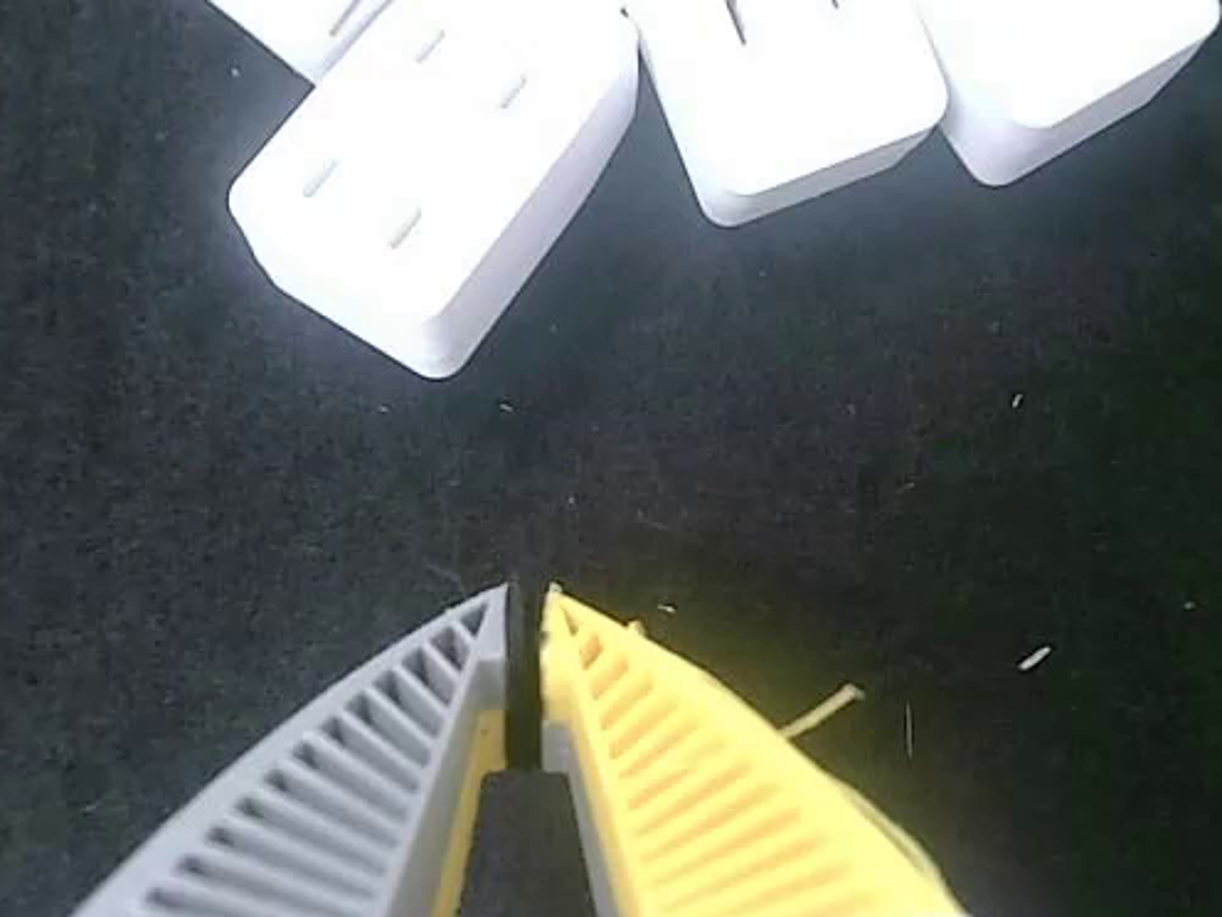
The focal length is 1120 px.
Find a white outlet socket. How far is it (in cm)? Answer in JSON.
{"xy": [424, 178], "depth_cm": 12.7}
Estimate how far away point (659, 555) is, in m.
0.14
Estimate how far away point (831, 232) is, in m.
0.15
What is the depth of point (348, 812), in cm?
9.1
